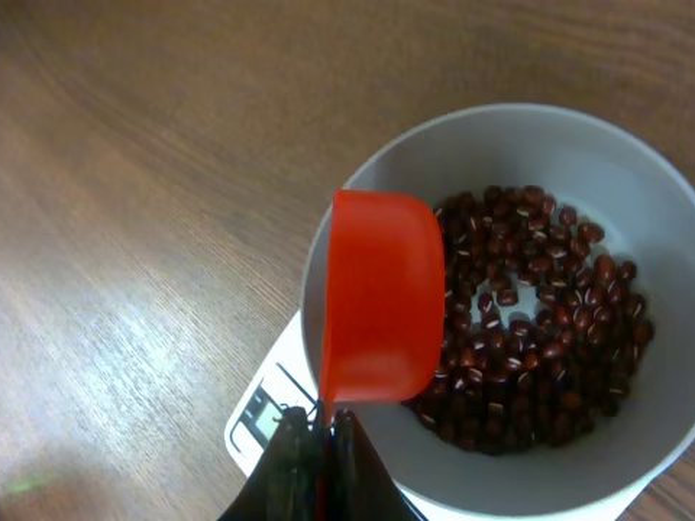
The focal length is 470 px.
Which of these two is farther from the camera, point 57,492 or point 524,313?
point 57,492

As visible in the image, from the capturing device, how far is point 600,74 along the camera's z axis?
0.218m

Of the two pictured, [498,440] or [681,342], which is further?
[498,440]

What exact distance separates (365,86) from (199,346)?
190 mm

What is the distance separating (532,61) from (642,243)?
124mm

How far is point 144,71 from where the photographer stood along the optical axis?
379 mm

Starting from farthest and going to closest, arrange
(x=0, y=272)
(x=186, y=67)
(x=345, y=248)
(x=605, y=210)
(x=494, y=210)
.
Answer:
(x=0, y=272) > (x=186, y=67) > (x=494, y=210) > (x=605, y=210) > (x=345, y=248)

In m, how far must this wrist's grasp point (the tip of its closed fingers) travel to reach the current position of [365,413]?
0.070

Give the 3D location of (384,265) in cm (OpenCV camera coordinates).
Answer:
(0.8, 0.1, 10.9)

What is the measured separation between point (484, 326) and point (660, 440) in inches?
2.47

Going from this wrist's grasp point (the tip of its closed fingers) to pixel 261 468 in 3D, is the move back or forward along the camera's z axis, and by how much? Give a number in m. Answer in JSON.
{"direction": "back", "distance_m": 0.027}

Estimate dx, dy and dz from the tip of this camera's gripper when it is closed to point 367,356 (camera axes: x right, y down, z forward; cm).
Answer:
(0.9, -1.3, 1.2)

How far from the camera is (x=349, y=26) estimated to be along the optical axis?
290mm

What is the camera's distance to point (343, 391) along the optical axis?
10.9 cm

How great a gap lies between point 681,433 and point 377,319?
0.079 meters

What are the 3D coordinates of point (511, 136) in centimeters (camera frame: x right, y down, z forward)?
(5.3, -4.0, 15.5)

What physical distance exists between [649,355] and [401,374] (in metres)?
0.090

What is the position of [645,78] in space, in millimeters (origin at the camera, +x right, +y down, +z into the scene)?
(130, -79, 209)

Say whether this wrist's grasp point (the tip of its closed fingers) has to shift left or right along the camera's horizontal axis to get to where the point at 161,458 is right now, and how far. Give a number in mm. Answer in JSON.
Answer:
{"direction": "left", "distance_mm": 113}

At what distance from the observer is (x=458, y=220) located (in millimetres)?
183

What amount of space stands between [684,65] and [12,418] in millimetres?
498

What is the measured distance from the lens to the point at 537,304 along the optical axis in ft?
0.551

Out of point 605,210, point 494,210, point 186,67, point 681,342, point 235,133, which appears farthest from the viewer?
point 186,67

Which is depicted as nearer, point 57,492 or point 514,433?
point 514,433

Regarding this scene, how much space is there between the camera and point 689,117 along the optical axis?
199 mm

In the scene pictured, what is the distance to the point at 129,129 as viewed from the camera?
0.373 m

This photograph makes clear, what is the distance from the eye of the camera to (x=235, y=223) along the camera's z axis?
300 millimetres
